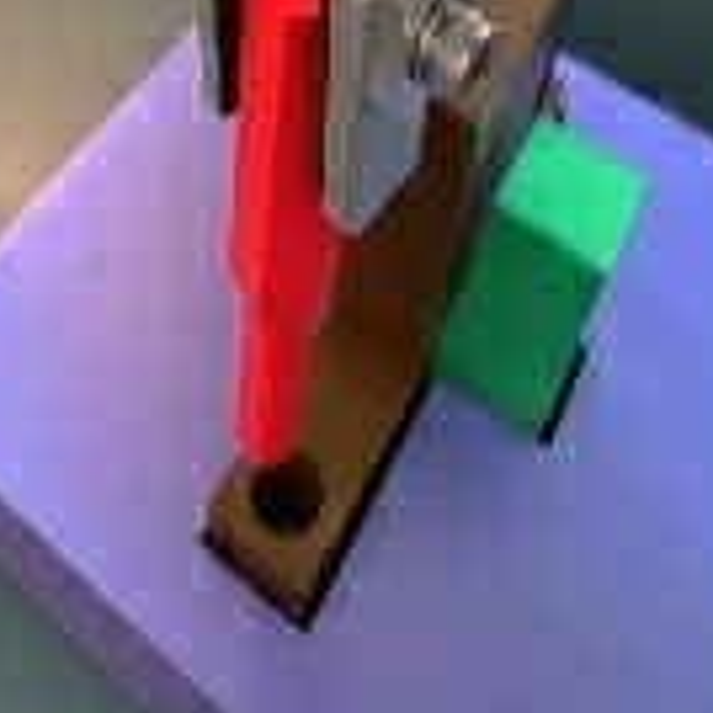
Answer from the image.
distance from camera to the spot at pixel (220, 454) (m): 0.229
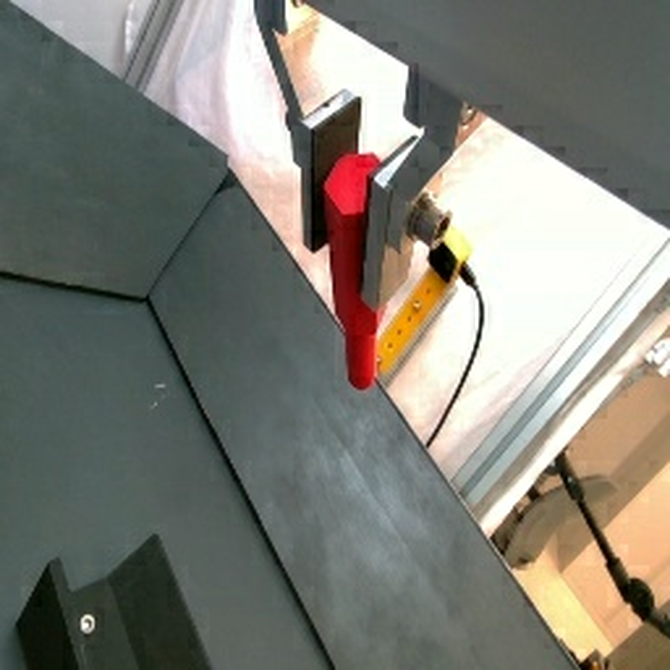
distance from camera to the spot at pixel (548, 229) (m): 0.588
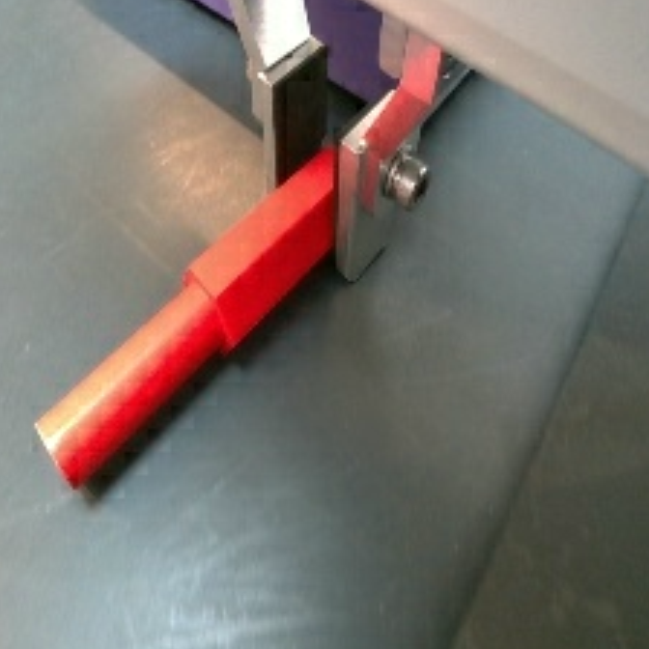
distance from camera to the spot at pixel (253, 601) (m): 0.100
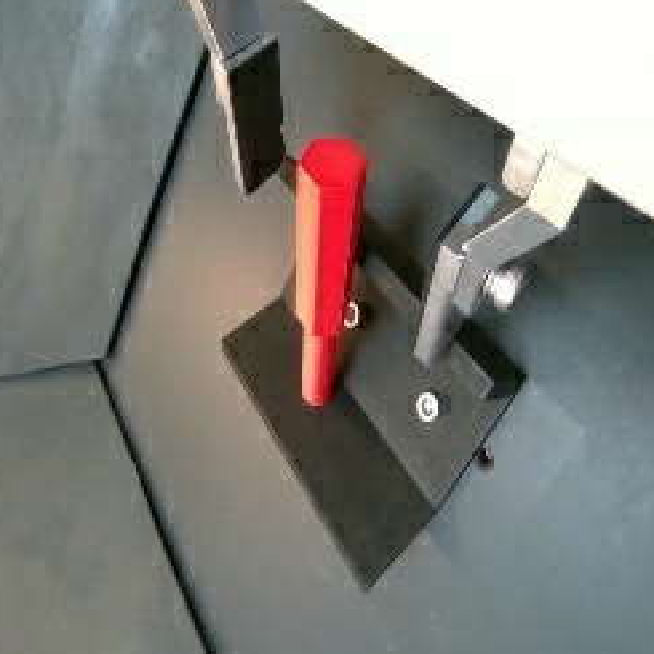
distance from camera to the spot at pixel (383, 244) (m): 0.178
